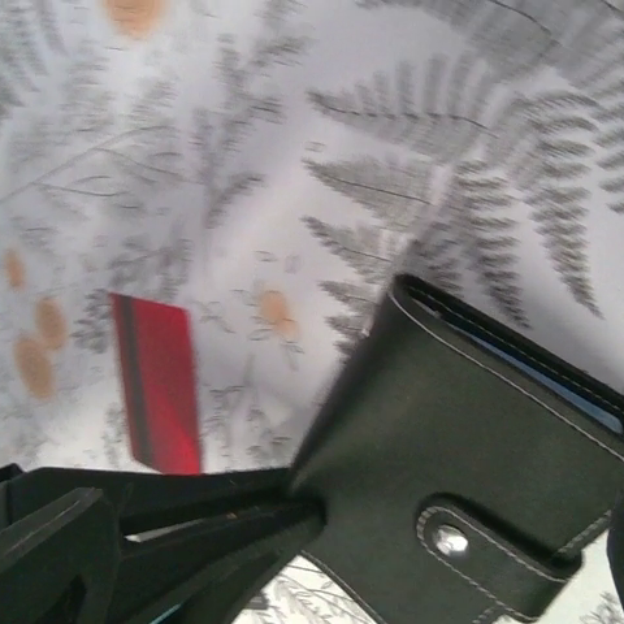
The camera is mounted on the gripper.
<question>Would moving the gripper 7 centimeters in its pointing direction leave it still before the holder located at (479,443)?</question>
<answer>no</answer>
